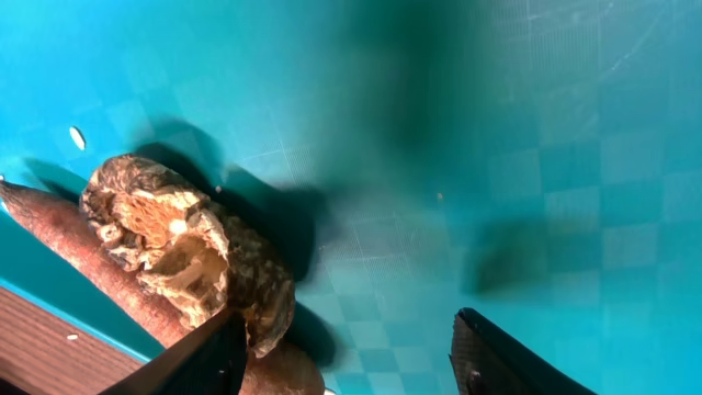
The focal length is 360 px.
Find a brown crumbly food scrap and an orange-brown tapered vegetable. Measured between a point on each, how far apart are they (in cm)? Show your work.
Brown crumbly food scrap: at (201, 258), depth: about 9.5 cm
Orange-brown tapered vegetable: at (283, 373), depth: about 11.1 cm
Offset in the image plane: about 4.3 cm
Depth offset = 11.1 - 9.5 = 1.6 cm
Total distance = sqrt(offset in the image plane^2 + depth offset^2) = sqrt(4.3^2 + 1.6^2) = 4.6 cm
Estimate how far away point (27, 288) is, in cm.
12.4
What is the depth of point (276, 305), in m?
0.09
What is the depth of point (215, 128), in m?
0.10
